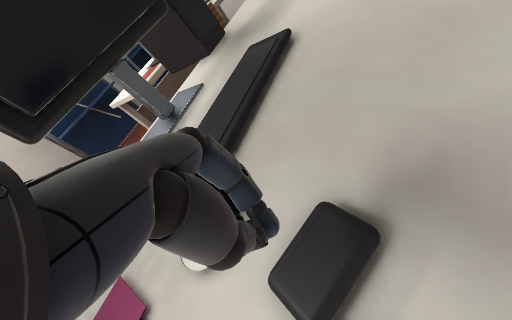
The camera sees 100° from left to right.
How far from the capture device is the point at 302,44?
522 mm

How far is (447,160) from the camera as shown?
0.685 ft

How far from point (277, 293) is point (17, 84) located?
65.6 cm

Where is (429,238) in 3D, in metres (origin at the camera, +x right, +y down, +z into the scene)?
(0.148, 0.067, 0.184)

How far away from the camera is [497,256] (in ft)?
0.513

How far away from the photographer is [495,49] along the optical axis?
0.245 metres

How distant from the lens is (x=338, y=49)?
0.423 metres

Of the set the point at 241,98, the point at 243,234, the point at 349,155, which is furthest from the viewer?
the point at 241,98

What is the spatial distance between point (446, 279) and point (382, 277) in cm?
4.3

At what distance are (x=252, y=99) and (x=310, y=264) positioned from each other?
34.8 cm

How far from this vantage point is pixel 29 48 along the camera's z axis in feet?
1.554

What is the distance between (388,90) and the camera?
0.297 metres

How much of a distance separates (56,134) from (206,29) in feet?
12.087

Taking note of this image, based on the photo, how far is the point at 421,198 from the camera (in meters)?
0.203

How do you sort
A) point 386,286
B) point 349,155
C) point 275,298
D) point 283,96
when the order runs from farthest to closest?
1. point 283,96
2. point 349,155
3. point 275,298
4. point 386,286

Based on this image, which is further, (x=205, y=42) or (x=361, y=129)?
(x=205, y=42)

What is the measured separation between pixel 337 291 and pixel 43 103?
0.679m

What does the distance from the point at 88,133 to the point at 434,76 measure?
4487mm

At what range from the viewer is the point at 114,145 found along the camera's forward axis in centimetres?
386.3

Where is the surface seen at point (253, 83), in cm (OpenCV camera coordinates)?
(-0.6, -17.3, 48.7)

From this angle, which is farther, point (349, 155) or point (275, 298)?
point (349, 155)

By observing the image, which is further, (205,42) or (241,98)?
(205,42)

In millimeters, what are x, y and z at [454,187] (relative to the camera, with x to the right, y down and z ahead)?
(178, 25, 194)
